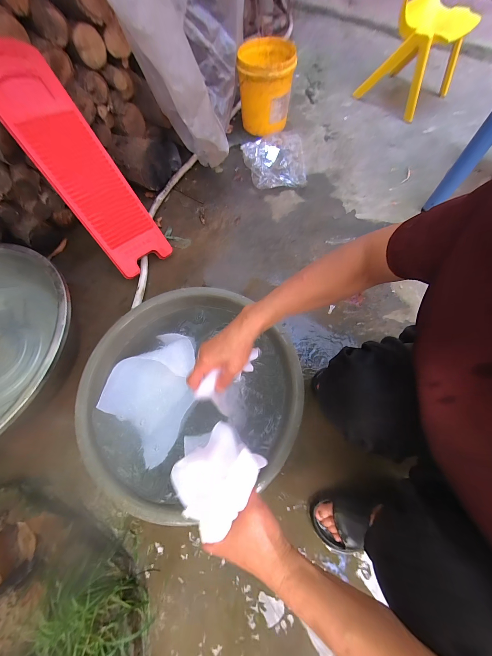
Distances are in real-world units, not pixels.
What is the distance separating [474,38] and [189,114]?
150.2 centimetres

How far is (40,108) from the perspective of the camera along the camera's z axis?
66.7 centimetres

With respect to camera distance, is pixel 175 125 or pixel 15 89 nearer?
pixel 15 89

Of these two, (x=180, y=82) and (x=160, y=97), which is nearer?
(x=180, y=82)

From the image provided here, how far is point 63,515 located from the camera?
1.802 feet

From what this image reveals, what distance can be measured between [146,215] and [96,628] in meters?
1.056

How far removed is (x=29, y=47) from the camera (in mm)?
620

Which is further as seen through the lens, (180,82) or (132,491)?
(180,82)

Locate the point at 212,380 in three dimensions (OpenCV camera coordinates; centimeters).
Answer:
(-5.1, 8.1, 36.6)

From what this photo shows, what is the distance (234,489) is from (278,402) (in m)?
0.323

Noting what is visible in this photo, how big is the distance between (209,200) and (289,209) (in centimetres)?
33.8

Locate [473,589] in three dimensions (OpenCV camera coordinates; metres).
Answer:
(0.177, 0.203, 0.184)

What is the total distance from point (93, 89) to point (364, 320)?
3.901 feet

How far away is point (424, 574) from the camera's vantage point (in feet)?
0.671

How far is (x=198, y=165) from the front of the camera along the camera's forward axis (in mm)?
1080

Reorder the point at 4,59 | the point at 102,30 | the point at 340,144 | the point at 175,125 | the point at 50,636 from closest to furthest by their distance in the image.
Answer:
1. the point at 50,636
2. the point at 4,59
3. the point at 102,30
4. the point at 175,125
5. the point at 340,144

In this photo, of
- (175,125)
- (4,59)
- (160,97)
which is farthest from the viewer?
(175,125)

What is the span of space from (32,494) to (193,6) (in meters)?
1.565

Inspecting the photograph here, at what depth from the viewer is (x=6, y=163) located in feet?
2.452

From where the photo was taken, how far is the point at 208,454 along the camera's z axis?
0.880ft

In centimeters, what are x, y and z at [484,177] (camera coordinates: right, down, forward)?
(95.8, -60.5, 95.1)

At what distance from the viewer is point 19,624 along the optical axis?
0.485 metres

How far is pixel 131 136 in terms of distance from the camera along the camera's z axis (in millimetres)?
938
